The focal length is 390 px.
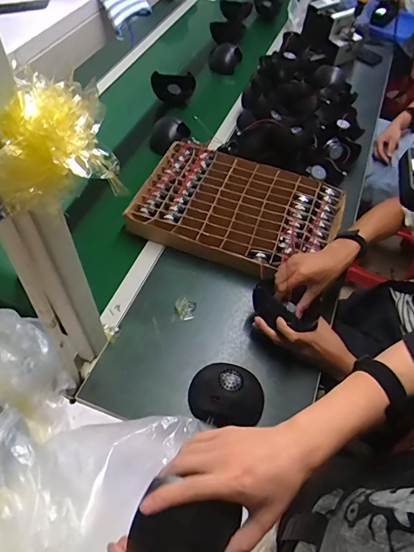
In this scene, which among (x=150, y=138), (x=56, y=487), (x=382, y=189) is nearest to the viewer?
(x=56, y=487)

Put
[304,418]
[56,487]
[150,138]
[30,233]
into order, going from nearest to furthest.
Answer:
1. [304,418]
2. [30,233]
3. [56,487]
4. [150,138]

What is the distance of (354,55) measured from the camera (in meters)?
1.479

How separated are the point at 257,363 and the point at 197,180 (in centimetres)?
46.8

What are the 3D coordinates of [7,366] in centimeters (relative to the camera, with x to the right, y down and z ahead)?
(-33.6, 15.2, 66.4)

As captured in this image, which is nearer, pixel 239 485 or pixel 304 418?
pixel 239 485

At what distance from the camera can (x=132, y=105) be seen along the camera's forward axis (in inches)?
48.68

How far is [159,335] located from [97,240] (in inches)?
20.27

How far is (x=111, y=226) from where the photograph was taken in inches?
45.47

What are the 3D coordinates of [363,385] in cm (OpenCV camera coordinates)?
(16.4, 11.5, 41.3)

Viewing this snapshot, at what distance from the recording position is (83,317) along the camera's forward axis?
633 mm

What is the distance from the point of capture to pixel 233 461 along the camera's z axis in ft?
1.164

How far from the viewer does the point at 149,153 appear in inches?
43.21

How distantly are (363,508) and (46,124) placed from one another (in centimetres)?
42.1

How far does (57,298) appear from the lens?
54.5 centimetres

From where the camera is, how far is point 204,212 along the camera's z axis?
2.943 feet

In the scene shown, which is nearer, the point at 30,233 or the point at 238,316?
the point at 30,233

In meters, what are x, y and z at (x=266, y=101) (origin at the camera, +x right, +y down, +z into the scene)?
(0.161, -0.474, 1.073)

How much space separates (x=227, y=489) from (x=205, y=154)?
0.837 meters

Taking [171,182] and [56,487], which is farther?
[171,182]

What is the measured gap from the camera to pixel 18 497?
1.578 feet

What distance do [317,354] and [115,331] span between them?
0.387m

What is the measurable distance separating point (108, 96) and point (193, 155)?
0.418 metres
